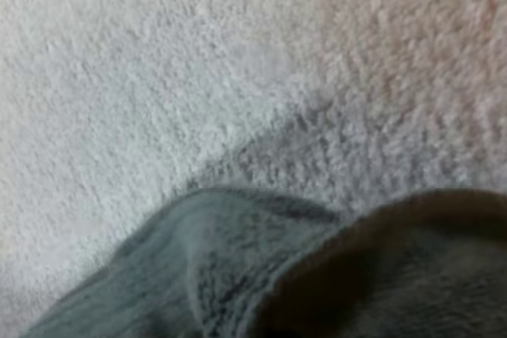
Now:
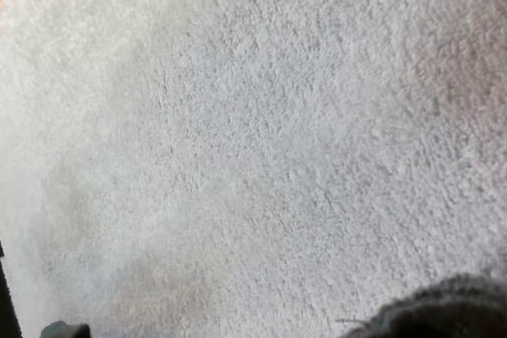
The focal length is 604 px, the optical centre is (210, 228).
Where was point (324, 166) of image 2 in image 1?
[80, 37]
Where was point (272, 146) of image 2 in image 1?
[29, 19]
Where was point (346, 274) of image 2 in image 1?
[110, 149]
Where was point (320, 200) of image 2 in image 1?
[80, 74]
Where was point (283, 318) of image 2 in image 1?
[58, 203]
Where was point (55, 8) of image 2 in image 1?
out of view
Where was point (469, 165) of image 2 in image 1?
[203, 23]
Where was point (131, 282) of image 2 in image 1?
out of view
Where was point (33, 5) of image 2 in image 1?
out of view
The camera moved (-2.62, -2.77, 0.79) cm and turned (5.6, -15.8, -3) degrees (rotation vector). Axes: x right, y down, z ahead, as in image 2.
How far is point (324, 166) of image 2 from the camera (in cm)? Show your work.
Same point in image 1: (80, 37)
Lens distortion: small
Without the rotation = (80, 37) rotated by (-5.6, 15.8, 3) degrees = (258, 101)
Disparity in x = 258 − 324 = -66 px
Pixels from centre = 258 − 210 = 48 px
Depth = (focal length × move right − pixels from centre × move ahead) / disparity = (604 × (-2.62) − 48 × 0.79) / (-66) = (-1582.48 − 37.92) / (-66) = -1620.4 / (-66) = 24.6 cm
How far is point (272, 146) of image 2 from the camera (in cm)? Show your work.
Same point in image 1: (29, 19)
Lens distortion: small
Without the rotation = (29, 19) rotated by (-5.6, 15.8, 3) degrees = (212, 86)
Disparity in x = 212 − 272 = -60 px
Pixels from centre = 212 − 210 = 2 px
Depth = (focal length × move right − pixels from centre × move ahead) / disparity = (604 × (-2.62) − 2 × 0.79) / (-60) = (-1582.48 − 1.58) / (-60) = -1584.06 / (-60) = 26.4 cm
